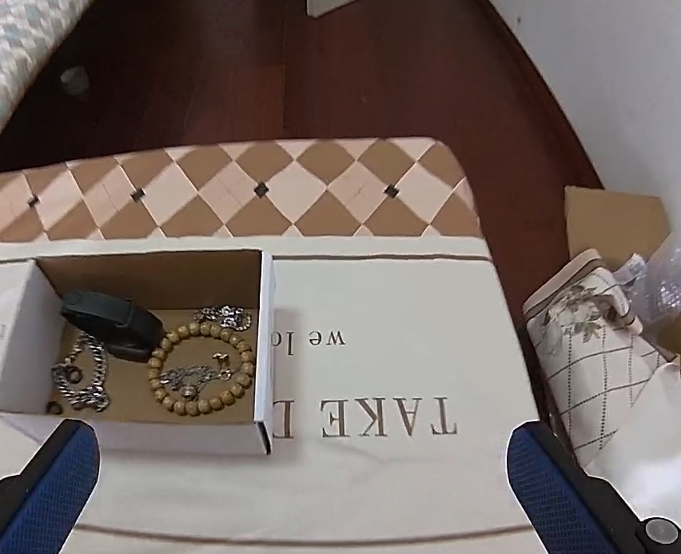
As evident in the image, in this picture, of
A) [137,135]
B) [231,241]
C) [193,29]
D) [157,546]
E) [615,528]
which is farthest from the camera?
[193,29]

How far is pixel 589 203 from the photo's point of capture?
754mm

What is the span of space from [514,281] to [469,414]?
2.280 feet

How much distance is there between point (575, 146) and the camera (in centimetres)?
113.3

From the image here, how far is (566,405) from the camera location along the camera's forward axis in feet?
2.092

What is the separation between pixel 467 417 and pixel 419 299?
103mm

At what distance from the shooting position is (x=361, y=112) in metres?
1.241

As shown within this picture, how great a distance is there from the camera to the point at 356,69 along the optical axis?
4.462 ft

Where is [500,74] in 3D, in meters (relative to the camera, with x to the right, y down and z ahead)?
(0.515, -0.636, 1.412)

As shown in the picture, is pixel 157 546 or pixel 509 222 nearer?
pixel 157 546

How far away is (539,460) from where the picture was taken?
0.312 feet

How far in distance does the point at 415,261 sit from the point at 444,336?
72 millimetres

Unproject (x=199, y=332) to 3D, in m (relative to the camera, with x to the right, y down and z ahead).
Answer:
(-0.105, 0.041, 0.358)

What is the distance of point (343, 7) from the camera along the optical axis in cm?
161.0

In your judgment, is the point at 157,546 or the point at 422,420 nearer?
the point at 157,546

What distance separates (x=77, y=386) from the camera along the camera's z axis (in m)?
0.328

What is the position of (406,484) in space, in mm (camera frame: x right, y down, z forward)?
(46, 138, 309)

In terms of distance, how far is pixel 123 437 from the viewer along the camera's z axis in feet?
0.899

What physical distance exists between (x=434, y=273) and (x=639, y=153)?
0.764 m

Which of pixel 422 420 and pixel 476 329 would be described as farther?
pixel 476 329

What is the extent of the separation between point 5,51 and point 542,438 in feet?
2.977

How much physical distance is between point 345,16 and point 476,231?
1431 millimetres

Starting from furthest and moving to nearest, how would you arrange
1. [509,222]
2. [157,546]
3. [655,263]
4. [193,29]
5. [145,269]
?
[193,29], [509,222], [655,263], [145,269], [157,546]
